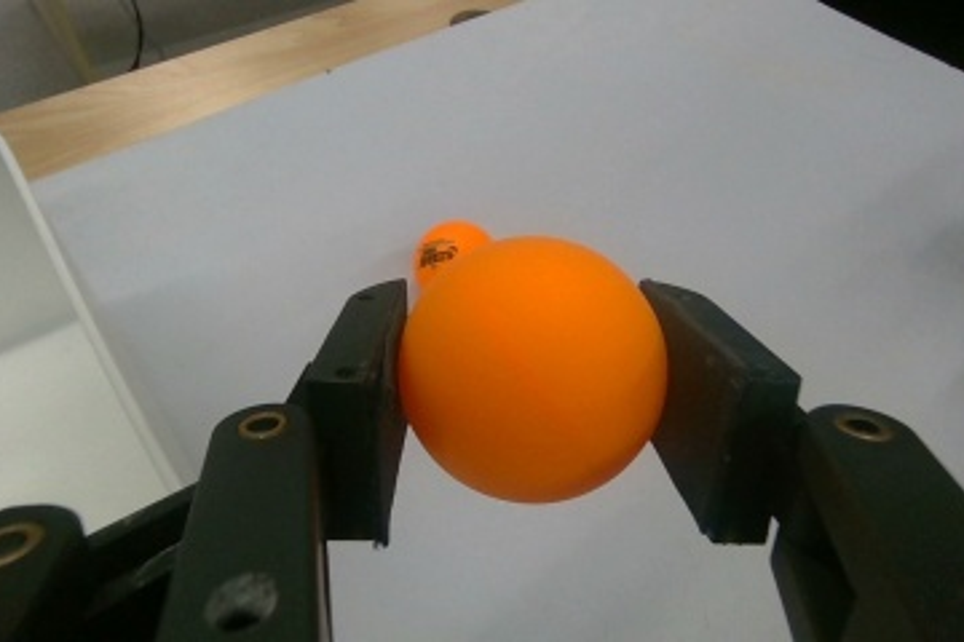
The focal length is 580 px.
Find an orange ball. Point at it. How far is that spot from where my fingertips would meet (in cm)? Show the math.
Where the fingertips would meet: at (515, 331), depth: about 11.2 cm
Orange ball: at (456, 236), depth: about 25.7 cm
Forward = object depth - fingertip depth = 25.7 - 11.2 = 14.5 cm
Right of the fingertips: about -1.3 cm
Down from the fingertips: about -3.9 cm
Straight-line distance = sqrt(forward^2 + right^2 + down^2) = sqrt(14.5^2 + (-1.3)^2 + (-3.9)^2) = 15.1 cm
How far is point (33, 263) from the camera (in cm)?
23.6
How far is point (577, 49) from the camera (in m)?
0.420
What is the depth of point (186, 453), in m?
0.233
